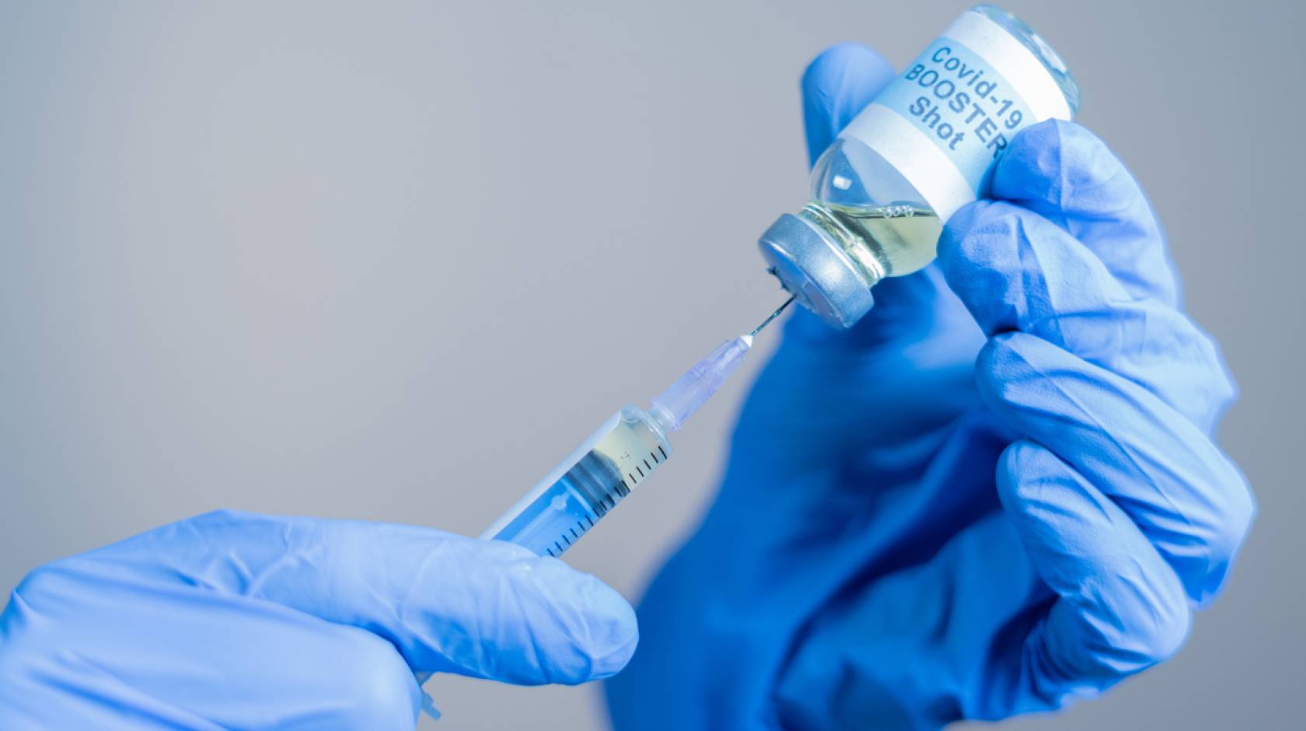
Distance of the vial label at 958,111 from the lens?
It's about 8.3 inches away.

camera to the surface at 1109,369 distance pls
The surface at 1109,369 sits about 8.6 inches away.

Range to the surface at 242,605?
Roughly 8.0 inches.

